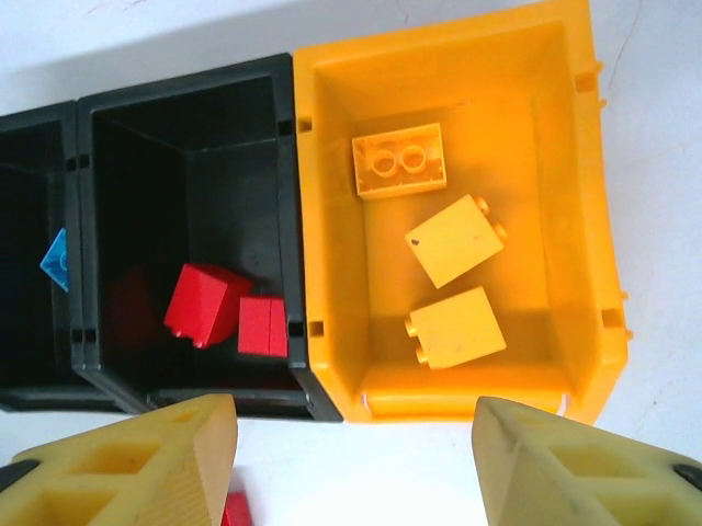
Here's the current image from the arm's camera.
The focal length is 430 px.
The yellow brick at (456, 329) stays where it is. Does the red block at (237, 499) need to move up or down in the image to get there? up
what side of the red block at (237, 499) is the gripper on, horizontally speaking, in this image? right
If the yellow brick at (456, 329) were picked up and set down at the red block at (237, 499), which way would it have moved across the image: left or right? left
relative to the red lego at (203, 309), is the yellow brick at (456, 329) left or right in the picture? right
